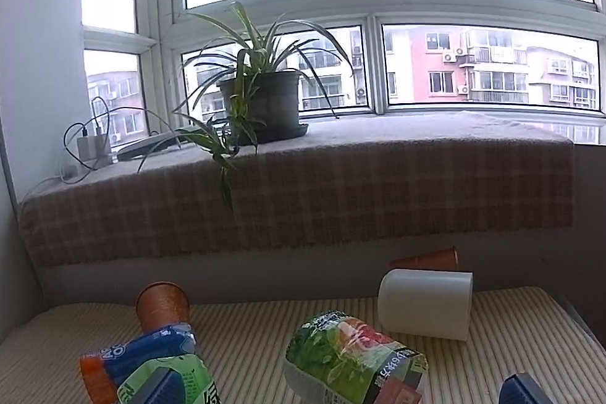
(1) Would a camera move just long enough to touch the green-and-pink label cup at pixel x=358, y=385 be too short to touch the orange cup at pixel x=428, y=258? Return JSON.
Solution: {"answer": "yes"}
(2) For a time-of-flight sensor at the lens, would the white cup at pixel x=425, y=303 or the green-and-pink label cup at pixel x=358, y=385 return its echo earlier? Answer the white cup at pixel x=425, y=303 or the green-and-pink label cup at pixel x=358, y=385. Return JSON.
Solution: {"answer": "the green-and-pink label cup"}
(3) If the goal is to get the white cup at pixel x=425, y=303 farther from the photo's vertical midline, should I tap its left or right side? Return JSON.
Solution: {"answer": "left"}
